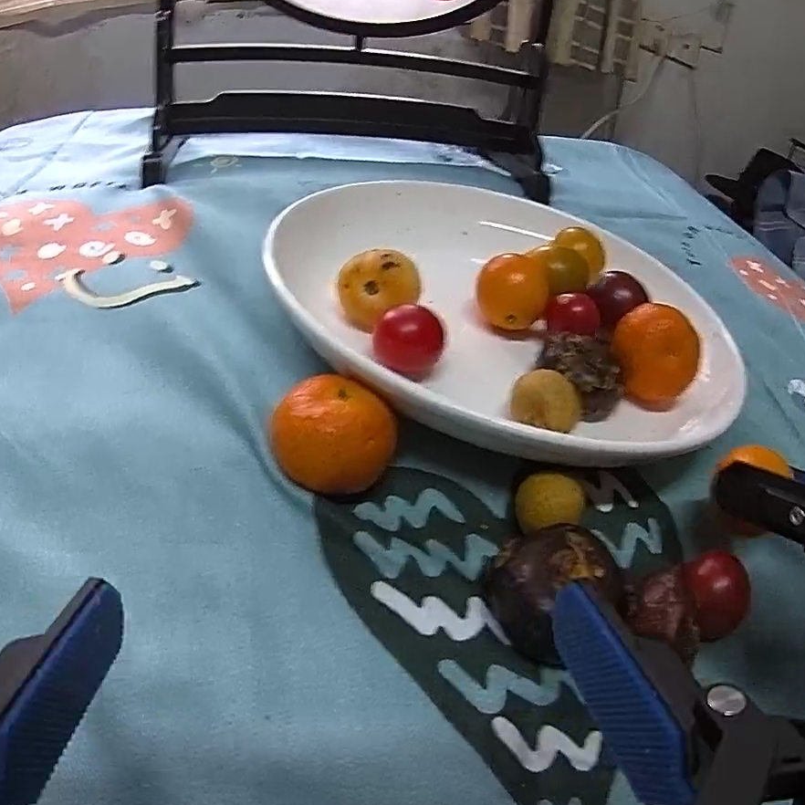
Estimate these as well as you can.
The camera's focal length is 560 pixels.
(1) Would you be wrong to say the small yellow fruit near (x=548, y=499) is in neither the centre nor the right of the picture?
Solution: yes
(2) If a line-scan sensor read this frame column by column starting from the right edge, which would it capture first, the orange fruit near (x=753, y=460) or the mandarin near (x=333, y=433)?
Solution: the orange fruit
(3) If I'm facing the camera, should I look to my left or right of the small yellow fruit near (x=548, y=499) to find the red tomato near (x=718, y=590)?
Solution: left
(4) If a bug swapped left and right in a detector, which object would it wrongly call the left one, the mandarin near (x=333, y=433) or the dark wrinkled fruit near (x=546, y=576)?
Solution: the dark wrinkled fruit
(5) Project the centers of the red tomato near (x=718, y=590) and the dark wrinkled fruit near (x=546, y=576) onto the image's horizontal axis. Which end of the resulting interval, right or left, comes from the dark wrinkled fruit near (x=546, y=576)?
Solution: left
